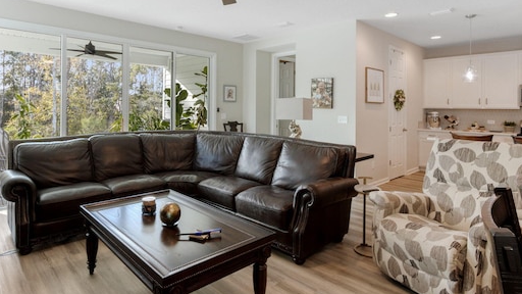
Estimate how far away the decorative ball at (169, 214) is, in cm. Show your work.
Edge pixels: (170, 202), (170, 227)
Real size ≈ 17.0 cm
Apparent size = 227 - 202 = 25 px
Focal length ≈ 300 px
Distance = focal length * real size / apparent size = 300 * 17.0 / 25 = 204.0 cm
